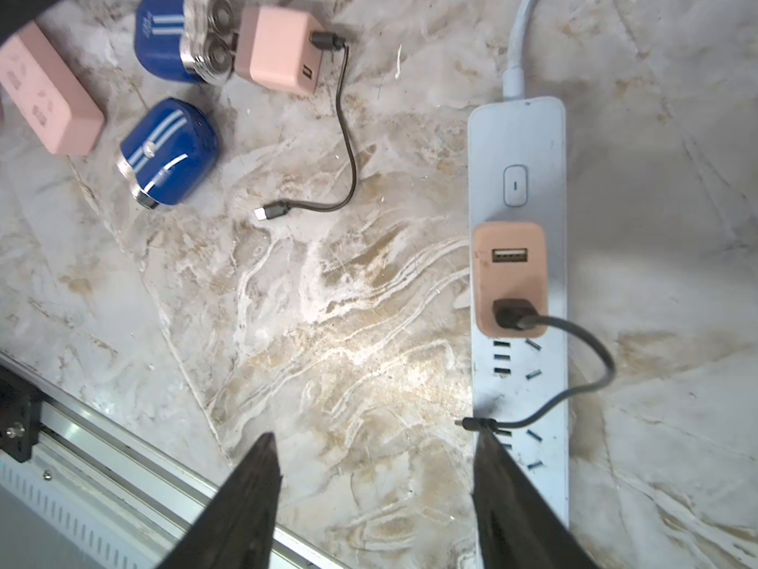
Sideways distance, fingertips to the white power strip at pixel (517, 132)? Round it.
=> 6 cm right, more or less.
In the end effector's frame, what's the up/down move from the current aim to the white power strip at pixel (517, 132)? Round it.
=> Approximately 5 cm up.
Distance from the jaw tips to the white power strip at pixel (517, 132) along the approach axis? Round it.
=> That'd be 11 cm.
